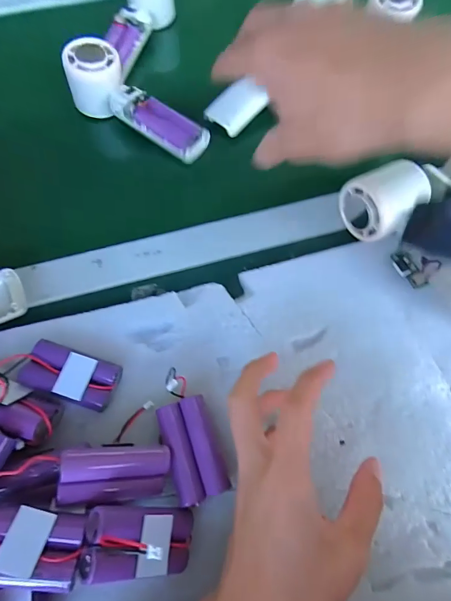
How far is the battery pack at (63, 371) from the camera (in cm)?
27.2
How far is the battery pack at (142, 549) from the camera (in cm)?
21.8
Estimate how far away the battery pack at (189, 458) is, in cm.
25.7
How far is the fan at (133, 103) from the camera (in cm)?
39.1
